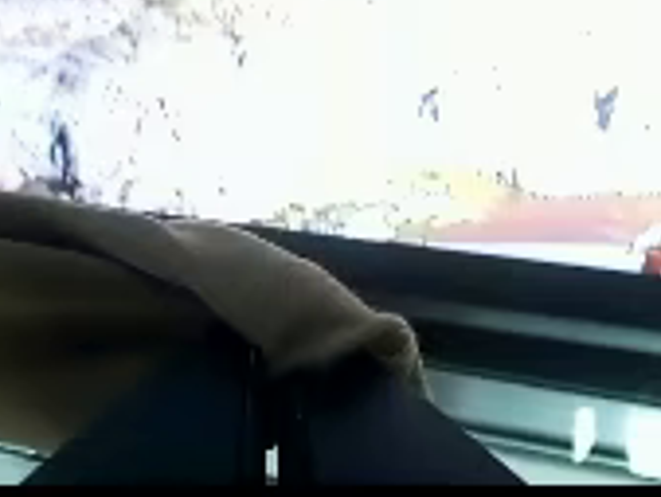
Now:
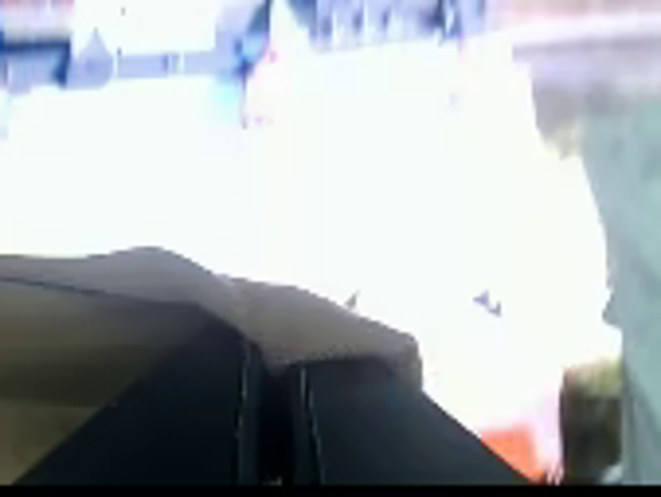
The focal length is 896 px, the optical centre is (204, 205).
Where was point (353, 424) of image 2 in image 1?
on the gripper
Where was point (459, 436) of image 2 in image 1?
on the gripper
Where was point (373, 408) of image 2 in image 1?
on the gripper
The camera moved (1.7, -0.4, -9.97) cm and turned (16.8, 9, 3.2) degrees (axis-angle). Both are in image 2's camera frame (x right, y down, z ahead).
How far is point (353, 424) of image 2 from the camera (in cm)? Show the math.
Match in image 1: it moves with the camera, so can't triangulate
Depth ≈ 12.1 cm
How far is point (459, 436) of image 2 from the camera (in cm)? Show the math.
Match in image 1: it moves with the camera, so can't triangulate
Depth ≈ 11.3 cm
